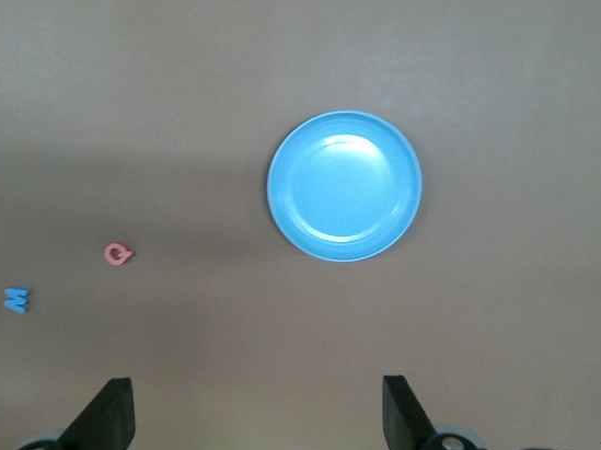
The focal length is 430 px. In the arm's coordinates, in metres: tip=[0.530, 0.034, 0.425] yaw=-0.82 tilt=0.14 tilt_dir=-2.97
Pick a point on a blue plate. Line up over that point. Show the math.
Blue plate: at (344, 176)
Where the gripper would land: (300, 200)
Error right in the image ≈ 0.058 m
Error up in the image ≈ 0.032 m
Image right, in the arm's axes = (cos(yaw), sin(yaw)) = (cos(-0.82), sin(-0.82)) = (0.682, -0.731)
Image up, in the arm's axes = (-sin(yaw), cos(yaw)) = (0.731, 0.682)
Move = error right * image right + error up * image up = 0.058 * (0.682, -0.731) + 0.032 * (0.731, 0.682) = (0.063, -0.021) m
New position = tip + move = (0.530, 0.034) + (0.063, -0.021) = (0.593, 0.013) m
Length of the move = sqrt(0.063^2 + (-0.021)^2) = 0.066 m
Lined up before moving (within 0.02 m)? 0.066 >= 0.02, so no
